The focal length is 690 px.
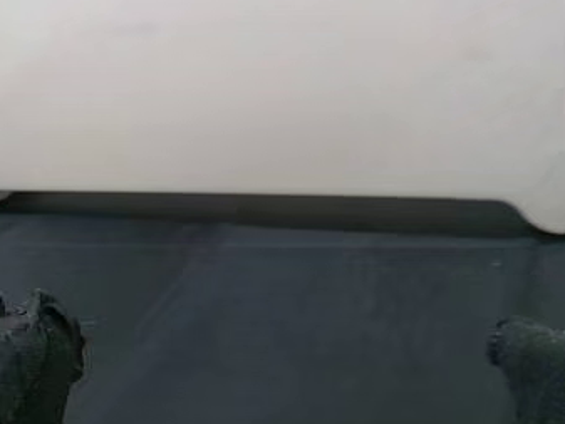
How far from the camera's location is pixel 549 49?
336mm

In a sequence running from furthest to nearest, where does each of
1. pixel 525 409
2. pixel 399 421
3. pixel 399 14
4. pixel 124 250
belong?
pixel 124 250
pixel 399 14
pixel 399 421
pixel 525 409

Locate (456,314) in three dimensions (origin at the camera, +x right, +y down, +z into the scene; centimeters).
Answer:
(8.1, 4.8, 32.0)

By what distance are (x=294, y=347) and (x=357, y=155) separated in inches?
5.15

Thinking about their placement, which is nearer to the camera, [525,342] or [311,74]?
[525,342]

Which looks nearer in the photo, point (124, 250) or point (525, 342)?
point (525, 342)

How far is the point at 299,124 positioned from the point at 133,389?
7.18 inches

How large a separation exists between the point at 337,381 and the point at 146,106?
0.233 m

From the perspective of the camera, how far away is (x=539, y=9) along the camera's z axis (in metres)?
0.331

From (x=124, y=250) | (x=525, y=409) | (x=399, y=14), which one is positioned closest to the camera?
(x=525, y=409)

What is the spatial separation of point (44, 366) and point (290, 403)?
0.203 m

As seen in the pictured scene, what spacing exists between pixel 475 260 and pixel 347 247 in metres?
0.071

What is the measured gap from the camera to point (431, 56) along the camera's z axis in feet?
1.176

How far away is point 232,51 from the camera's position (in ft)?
1.315

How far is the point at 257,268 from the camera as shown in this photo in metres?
0.384

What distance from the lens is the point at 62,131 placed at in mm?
471

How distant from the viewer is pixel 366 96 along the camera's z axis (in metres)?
0.380

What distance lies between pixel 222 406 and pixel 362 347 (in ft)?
0.226

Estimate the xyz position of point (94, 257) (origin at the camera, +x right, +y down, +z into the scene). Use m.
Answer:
(-0.117, 0.029, 0.423)

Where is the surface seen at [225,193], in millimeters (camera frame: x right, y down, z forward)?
(-38, -12, 459)

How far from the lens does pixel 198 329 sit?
0.337m

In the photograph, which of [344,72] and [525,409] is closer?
[525,409]

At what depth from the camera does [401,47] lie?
1.189ft
